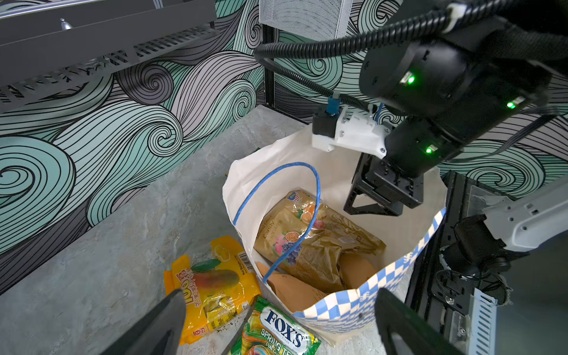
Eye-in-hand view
Compute the lateral displacement of the mango packet at pixel (217,284) from the center of the fingertips.
4.4in to the left.
In this picture, the gold candy packet at pixel (334,238) is left of the gripper or right?
Right.
would 4in of forward travel leave the gripper short of the gold candy packet at pixel (334,238)
True or false?
True.
Depth reading at the mango packet at pixel (217,284)?
14.6in.
